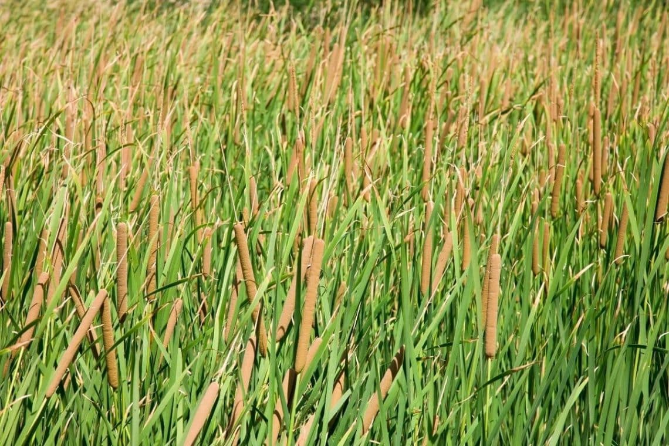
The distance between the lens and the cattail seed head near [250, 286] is 5 feet.
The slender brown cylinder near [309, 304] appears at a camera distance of 5 feet.
